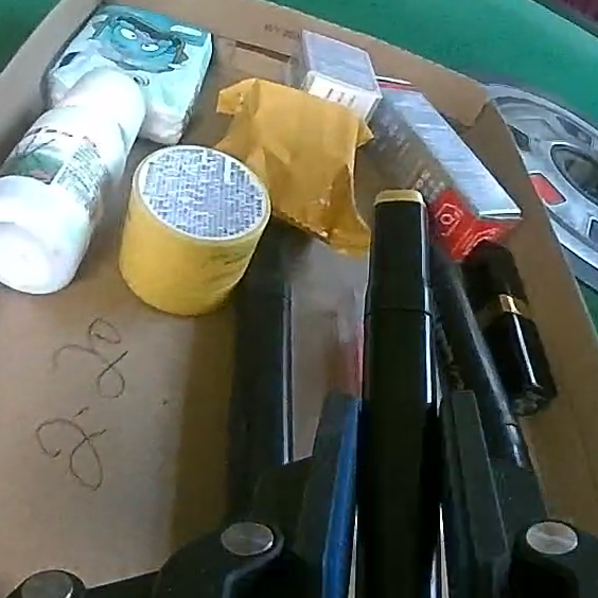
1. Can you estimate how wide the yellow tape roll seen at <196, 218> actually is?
about 3.5 centimeters
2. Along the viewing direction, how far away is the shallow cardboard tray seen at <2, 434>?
about 12.9 centimeters
